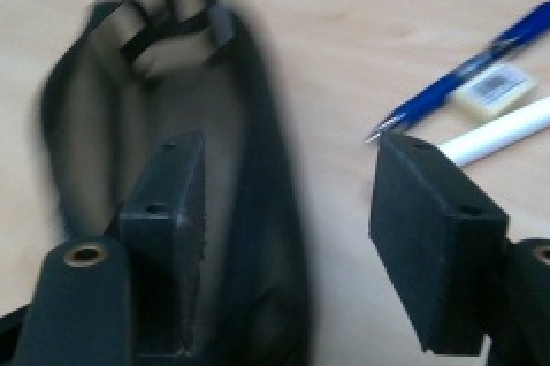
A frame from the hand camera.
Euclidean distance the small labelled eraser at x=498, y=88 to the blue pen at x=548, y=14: 6.9 cm
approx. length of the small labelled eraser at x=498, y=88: 3.4 cm
